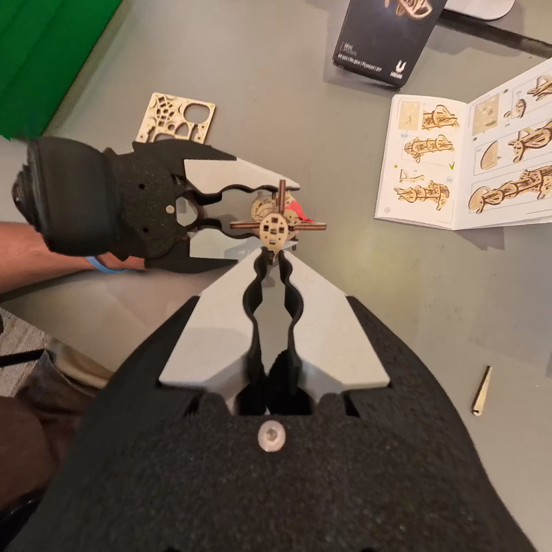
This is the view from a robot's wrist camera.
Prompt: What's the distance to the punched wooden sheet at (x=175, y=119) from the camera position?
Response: 12.1 inches

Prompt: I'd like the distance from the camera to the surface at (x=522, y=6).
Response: 11.9 inches

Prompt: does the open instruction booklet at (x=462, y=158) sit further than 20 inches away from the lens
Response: no

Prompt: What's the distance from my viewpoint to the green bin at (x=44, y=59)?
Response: 11.3 inches

